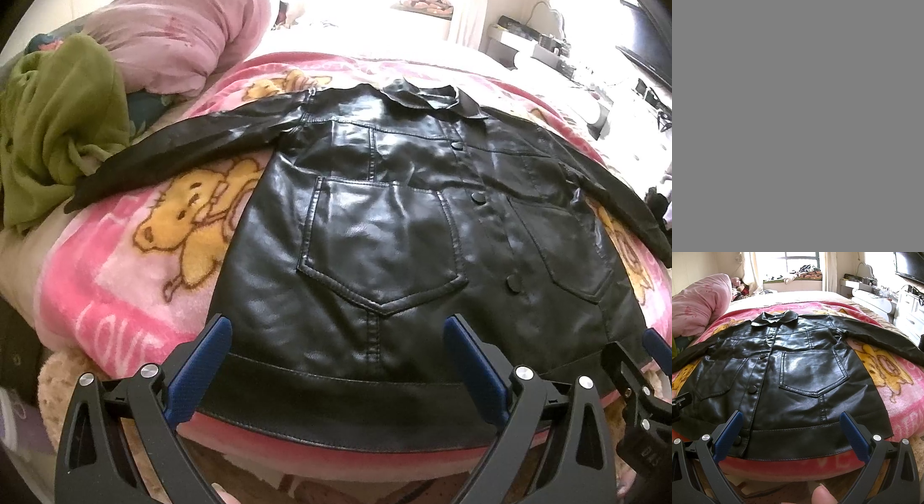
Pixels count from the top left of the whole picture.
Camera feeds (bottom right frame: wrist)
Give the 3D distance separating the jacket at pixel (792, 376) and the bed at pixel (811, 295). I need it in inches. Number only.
46.3

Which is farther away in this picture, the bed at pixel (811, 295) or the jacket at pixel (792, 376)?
bed

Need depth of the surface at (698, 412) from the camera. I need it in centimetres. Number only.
16.1

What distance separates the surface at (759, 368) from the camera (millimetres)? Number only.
249

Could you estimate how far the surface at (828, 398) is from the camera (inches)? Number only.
7.0

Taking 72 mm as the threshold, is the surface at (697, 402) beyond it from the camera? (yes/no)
yes

